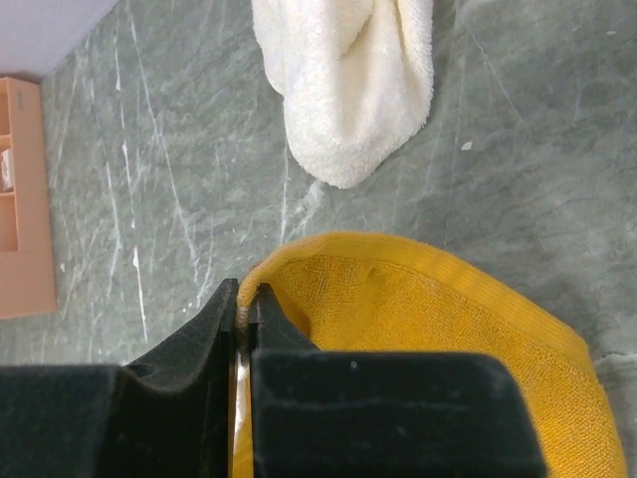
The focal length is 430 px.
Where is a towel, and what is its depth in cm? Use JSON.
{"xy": [346, 47], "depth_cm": 23.1}
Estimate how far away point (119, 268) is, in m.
0.47
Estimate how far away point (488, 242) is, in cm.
22.7
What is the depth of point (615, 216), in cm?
19.2
